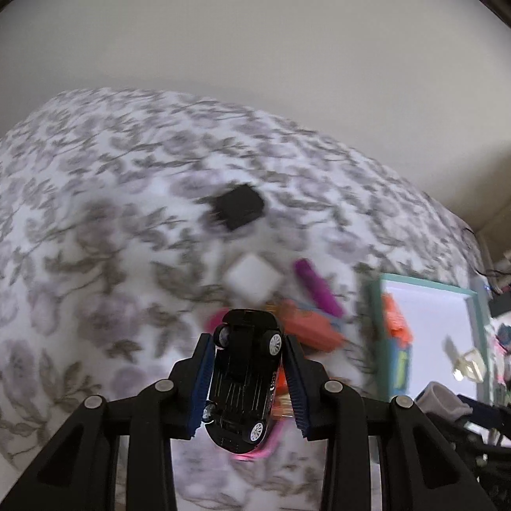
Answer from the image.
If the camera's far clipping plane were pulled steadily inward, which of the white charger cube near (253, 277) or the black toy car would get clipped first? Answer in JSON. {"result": "the white charger cube"}
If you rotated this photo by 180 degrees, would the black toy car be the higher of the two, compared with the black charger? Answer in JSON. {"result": "yes"}
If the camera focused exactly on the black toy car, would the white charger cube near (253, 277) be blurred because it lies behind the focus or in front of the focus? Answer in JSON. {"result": "behind the focus"}
